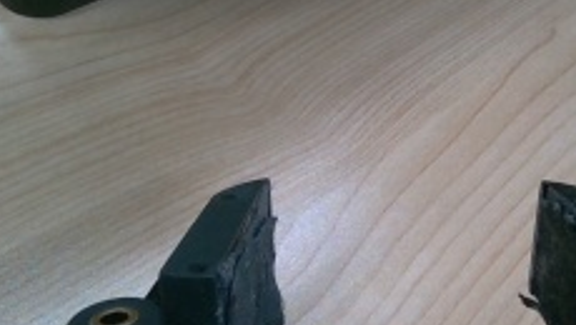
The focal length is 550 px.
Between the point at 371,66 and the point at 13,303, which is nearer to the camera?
the point at 13,303

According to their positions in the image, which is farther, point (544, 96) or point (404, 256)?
point (544, 96)

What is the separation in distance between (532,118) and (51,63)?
0.539 ft

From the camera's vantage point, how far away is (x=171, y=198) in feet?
0.506

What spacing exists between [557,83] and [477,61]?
1.43 inches

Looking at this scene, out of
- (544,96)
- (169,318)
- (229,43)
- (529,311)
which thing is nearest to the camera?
(169,318)

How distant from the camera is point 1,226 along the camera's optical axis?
14.2 cm

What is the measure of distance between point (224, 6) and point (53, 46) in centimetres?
5.6

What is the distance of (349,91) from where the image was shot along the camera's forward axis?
188mm

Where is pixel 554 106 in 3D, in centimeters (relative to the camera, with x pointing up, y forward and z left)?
(2.3, 20.7, -10.5)

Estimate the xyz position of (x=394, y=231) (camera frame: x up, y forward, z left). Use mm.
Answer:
(-21, 162, -33)

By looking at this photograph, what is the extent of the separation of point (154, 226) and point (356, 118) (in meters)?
0.075

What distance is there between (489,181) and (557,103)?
0.055m

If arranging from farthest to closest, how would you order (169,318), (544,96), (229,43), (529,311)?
(544,96)
(229,43)
(529,311)
(169,318)

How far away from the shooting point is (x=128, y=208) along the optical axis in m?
0.150

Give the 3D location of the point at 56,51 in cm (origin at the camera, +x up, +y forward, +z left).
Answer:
(3.2, 17.2, 6.7)

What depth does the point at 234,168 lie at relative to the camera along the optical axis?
163 mm

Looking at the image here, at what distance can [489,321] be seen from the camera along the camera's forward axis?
0.501 ft

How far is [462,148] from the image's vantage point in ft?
0.607

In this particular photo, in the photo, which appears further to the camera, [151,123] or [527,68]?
[527,68]

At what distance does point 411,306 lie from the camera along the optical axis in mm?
151

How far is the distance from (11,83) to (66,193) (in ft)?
0.125

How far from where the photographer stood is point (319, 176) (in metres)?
0.168
